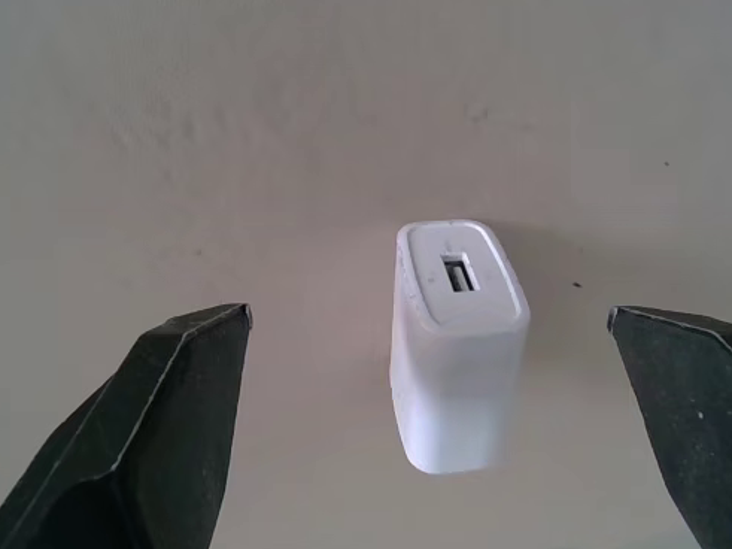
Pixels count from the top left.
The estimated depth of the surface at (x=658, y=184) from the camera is 15 cm.
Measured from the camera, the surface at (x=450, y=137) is 13 cm away.
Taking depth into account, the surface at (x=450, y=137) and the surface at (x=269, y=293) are 6 cm apart.
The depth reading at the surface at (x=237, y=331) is 10 cm.
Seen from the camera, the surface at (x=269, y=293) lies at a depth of 15 cm.
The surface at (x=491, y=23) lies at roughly 12 cm from the camera.
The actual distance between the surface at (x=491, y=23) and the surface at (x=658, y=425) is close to 8 cm.
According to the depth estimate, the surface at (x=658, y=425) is 9 cm from the camera.
